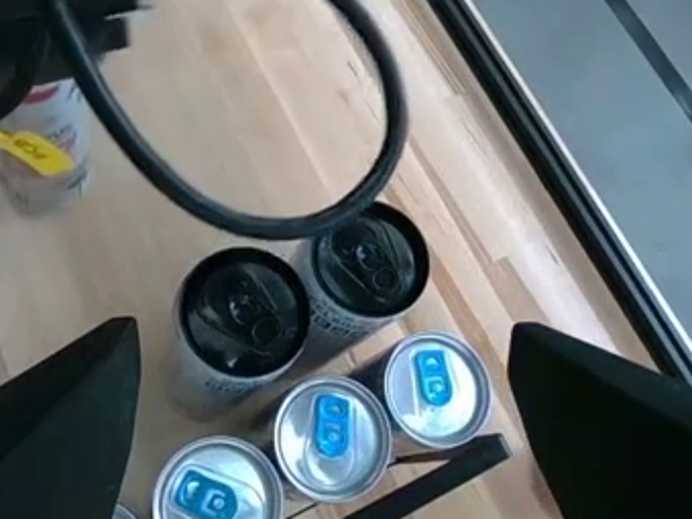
Q: Is pixel (676, 340) more than 0.2 m from where the picture was taken?
A: yep
Q: Pixel (581, 41) and pixel (406, 410): which is further from the camera?
A: pixel (581, 41)
Q: Can you measure pixel (515, 5) to pixel (556, 363) in m? A rough figure will do. Number only.
A: 1.98
Q: Need depth of pixel (556, 363) from the camera. Answer in m. A rough figure will do. Number only.
A: 0.10
